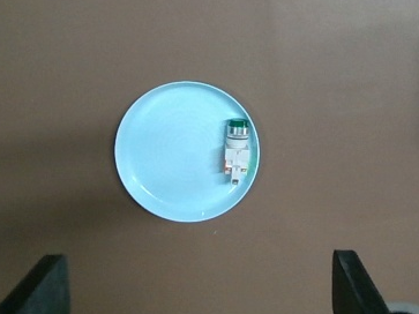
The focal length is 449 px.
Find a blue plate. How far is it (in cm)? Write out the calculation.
Location: (171, 181)
Edges: (115, 150), (259, 150)
Span in the image = 259 - 115 = 144 px
Physical span ≈ 18.5 cm
Depth = focal length × physical span / span in the image = 449 × 18.5 / 144 = 57.7 cm
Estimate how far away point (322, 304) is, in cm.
61.3
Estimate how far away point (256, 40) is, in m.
0.569
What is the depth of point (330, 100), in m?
0.580
